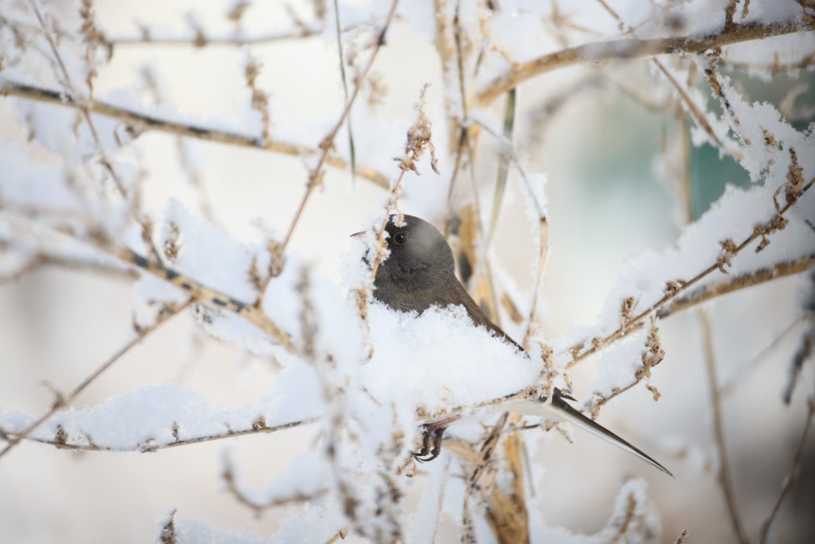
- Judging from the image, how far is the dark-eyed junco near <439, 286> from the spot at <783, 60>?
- Estimated: 12.9 cm.
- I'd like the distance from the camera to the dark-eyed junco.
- I'd estimate 25.2 cm.
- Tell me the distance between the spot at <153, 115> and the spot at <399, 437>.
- About 14.0 cm apart.
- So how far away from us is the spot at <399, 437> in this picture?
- The camera is 15.0 cm from the spot at <399, 437>.
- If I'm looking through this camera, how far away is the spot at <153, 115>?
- Roughly 23.3 cm from the viewpoint.
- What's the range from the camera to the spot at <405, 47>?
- About 27.0 cm from the camera.
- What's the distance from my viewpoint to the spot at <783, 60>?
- Its depth is about 23.3 cm.
